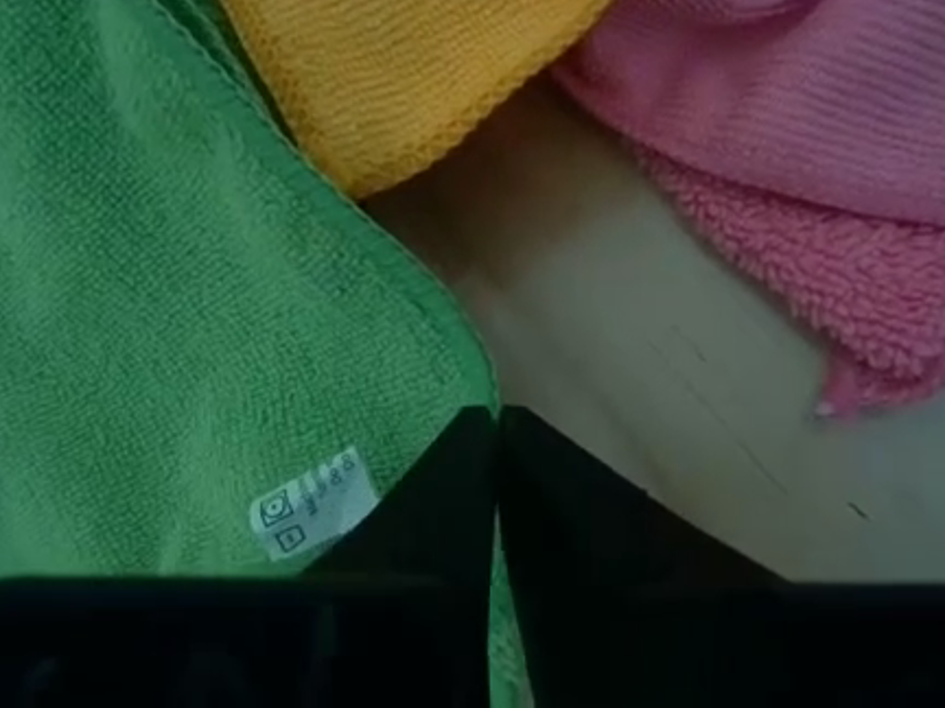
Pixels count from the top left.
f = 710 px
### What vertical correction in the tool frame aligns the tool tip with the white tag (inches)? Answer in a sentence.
You need 0.6 inches down.

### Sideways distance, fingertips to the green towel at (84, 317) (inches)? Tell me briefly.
From here, 3.3 inches left.

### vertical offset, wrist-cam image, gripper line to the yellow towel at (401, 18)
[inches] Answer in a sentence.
I'd say 2.5 inches up.

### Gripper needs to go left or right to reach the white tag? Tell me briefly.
Hmm, left.

